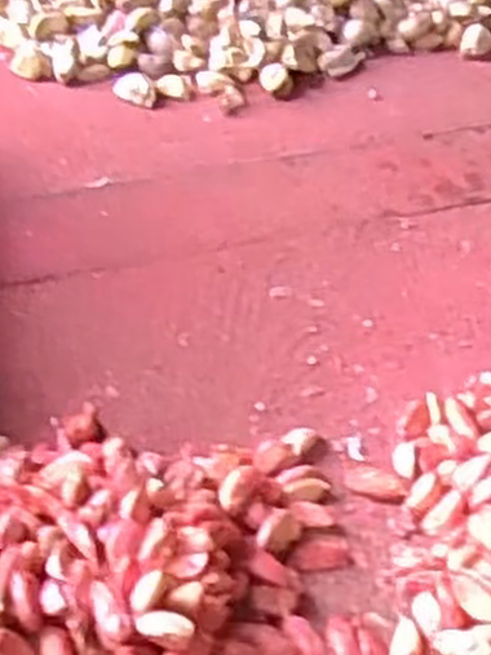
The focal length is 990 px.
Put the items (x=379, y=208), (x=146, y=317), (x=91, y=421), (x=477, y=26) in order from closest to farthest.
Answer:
(x=91, y=421), (x=146, y=317), (x=379, y=208), (x=477, y=26)

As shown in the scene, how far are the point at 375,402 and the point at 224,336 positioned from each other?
89 millimetres

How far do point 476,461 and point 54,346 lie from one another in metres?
0.227

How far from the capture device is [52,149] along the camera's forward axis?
0.638 metres

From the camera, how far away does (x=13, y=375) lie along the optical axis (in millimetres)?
527

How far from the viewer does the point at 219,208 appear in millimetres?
604

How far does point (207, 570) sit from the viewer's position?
1.354 ft

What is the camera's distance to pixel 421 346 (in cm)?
54.4

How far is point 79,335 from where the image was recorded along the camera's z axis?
1.771 ft

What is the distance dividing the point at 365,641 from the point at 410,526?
0.061 metres

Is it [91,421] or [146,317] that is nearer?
[91,421]

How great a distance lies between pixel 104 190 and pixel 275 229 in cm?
11.2

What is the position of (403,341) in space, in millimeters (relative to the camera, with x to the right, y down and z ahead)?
(87, 7, 545)

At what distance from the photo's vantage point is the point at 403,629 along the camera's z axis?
443 millimetres

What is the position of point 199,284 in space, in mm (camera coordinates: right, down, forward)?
(-26, -25, 563)

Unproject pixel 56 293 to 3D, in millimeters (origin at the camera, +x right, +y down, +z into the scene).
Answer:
(-107, -20, 559)

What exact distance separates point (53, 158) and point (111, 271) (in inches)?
4.40

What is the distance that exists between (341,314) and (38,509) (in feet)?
0.690

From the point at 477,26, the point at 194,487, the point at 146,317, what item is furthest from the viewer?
the point at 477,26

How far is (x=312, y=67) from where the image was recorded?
0.705 metres

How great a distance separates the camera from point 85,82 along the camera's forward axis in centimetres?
69.1

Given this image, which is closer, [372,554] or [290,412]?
[372,554]
